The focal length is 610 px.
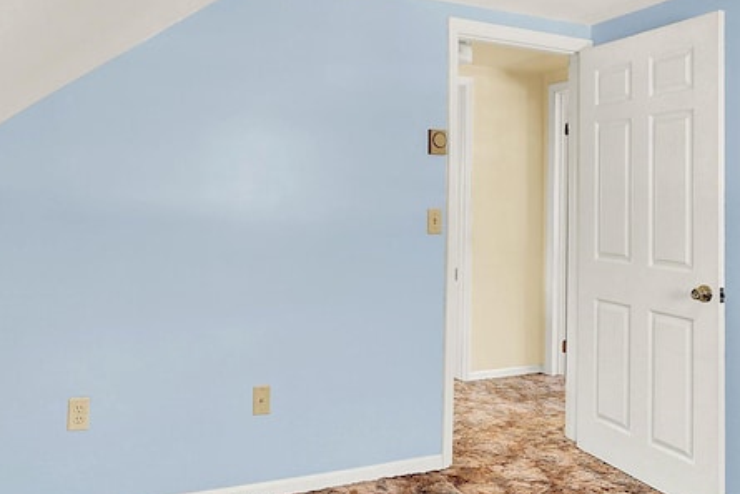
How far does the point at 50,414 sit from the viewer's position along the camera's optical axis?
2.30 meters

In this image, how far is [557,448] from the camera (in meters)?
3.29

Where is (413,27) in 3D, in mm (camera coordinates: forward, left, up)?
(2845, -203, 1036)

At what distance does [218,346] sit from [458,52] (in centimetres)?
182

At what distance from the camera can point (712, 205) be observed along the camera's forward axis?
8.25ft

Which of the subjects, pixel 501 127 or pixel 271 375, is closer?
pixel 271 375

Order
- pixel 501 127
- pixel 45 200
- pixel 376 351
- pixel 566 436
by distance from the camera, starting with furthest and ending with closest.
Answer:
pixel 501 127, pixel 566 436, pixel 376 351, pixel 45 200

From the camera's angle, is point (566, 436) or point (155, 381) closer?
point (155, 381)

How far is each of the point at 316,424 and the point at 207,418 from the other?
1.60 feet

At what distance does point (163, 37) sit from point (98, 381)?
138cm

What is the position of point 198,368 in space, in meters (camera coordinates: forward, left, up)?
(2.51, 0.71, -0.50)

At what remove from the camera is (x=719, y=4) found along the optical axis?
103 inches

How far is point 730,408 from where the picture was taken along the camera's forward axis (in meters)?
2.59

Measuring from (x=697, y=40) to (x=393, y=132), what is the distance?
4.38ft

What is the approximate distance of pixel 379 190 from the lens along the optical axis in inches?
110

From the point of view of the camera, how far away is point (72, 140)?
2301 mm

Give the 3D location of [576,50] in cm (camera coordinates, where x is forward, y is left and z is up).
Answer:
(323, -110, 105)

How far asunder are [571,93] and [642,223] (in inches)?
35.4

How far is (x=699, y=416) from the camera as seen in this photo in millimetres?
2585

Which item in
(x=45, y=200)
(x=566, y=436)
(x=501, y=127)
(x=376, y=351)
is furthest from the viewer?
(x=501, y=127)

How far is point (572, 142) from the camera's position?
3.30 meters

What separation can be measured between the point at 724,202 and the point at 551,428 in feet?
5.52

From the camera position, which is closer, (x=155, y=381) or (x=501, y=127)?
(x=155, y=381)
